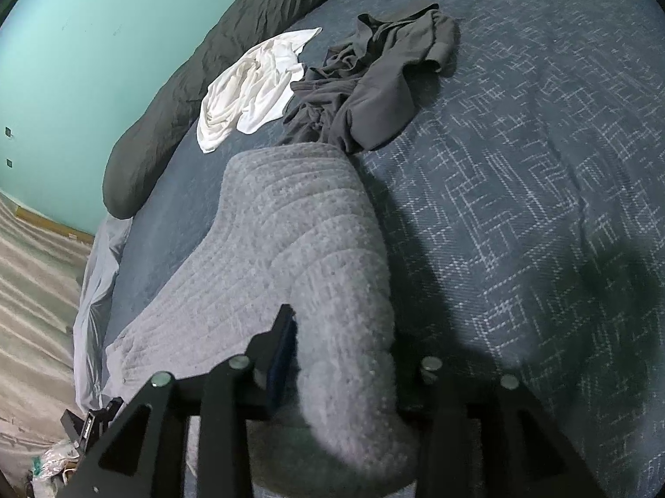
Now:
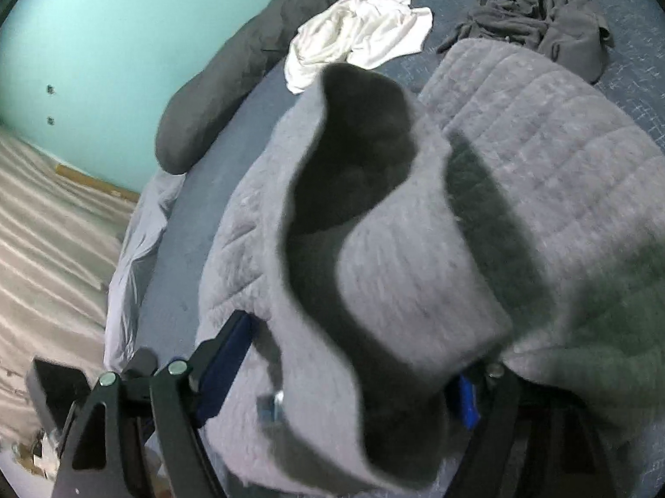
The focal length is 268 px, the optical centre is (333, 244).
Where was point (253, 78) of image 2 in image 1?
[182, 127]
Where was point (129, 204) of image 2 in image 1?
[86, 246]
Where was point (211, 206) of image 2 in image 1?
[148, 256]
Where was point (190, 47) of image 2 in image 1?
[130, 94]
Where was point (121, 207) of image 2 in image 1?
[78, 250]
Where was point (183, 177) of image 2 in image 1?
[130, 222]
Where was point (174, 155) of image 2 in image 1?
[120, 201]
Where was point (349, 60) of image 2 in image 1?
[238, 124]
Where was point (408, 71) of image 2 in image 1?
[270, 139]
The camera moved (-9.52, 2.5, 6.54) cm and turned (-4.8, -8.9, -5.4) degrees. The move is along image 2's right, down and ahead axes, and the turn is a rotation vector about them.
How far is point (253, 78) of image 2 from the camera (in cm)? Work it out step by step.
Same point in image 1: (182, 127)
Lens distortion: too large to triangulate
Estimated depth ~ 65.5 cm
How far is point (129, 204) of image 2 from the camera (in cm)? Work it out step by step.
Same point in image 1: (86, 246)
Lens distortion: too large to triangulate
Estimated depth ~ 155.0 cm
